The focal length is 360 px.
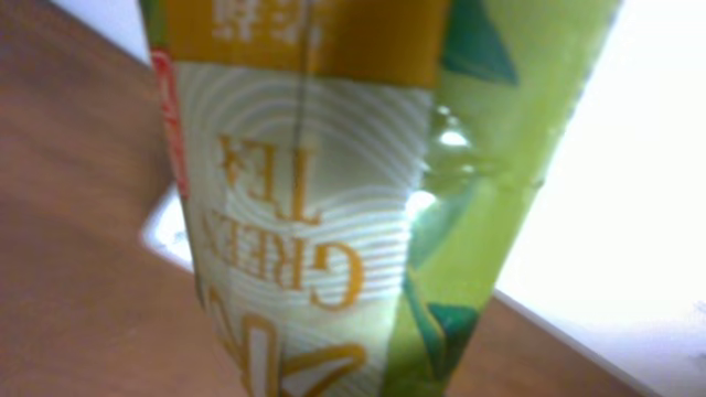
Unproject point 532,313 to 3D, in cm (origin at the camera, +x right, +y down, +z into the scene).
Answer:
(26.1, 16.6, 50.8)

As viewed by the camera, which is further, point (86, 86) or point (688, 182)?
point (86, 86)

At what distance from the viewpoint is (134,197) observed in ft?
0.944

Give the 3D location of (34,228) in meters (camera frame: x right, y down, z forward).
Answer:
(-0.220, 0.022, 0.248)

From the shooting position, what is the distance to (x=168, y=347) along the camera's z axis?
10.45 inches

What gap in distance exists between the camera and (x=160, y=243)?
11.28 inches

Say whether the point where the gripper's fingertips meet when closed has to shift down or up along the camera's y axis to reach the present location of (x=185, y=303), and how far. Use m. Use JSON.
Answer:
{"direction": "down", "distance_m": 0.049}

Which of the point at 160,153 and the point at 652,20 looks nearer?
the point at 652,20

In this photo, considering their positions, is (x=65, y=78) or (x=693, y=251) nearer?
(x=65, y=78)

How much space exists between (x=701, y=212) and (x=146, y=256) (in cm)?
43.5

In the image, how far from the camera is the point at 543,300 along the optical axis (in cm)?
47.5

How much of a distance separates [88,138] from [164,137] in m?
0.056

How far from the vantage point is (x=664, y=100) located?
0.219 metres

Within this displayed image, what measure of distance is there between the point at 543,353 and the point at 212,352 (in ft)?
1.450

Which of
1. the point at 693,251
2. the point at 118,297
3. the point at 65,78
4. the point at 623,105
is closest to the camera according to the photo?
the point at 623,105

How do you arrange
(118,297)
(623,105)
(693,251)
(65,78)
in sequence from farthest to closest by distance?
(693,251)
(65,78)
(118,297)
(623,105)

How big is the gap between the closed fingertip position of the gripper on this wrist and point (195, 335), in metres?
0.231

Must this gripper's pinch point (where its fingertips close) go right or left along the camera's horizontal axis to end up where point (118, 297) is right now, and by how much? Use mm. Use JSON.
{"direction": "left", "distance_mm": 169}

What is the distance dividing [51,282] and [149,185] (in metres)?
0.095

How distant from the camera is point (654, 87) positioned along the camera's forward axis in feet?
0.707

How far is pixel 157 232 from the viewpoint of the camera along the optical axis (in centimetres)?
28.8

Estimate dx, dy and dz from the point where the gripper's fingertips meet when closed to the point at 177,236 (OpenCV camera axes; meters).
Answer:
(-0.138, -0.003, 0.191)

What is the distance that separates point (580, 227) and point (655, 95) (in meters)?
0.151

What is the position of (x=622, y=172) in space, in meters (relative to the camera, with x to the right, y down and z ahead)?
(0.209, -0.019, 0.271)

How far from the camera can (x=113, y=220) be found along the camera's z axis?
27.5cm

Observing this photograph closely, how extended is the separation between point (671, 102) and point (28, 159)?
17.19 inches

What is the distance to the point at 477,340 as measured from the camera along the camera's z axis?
43.3cm
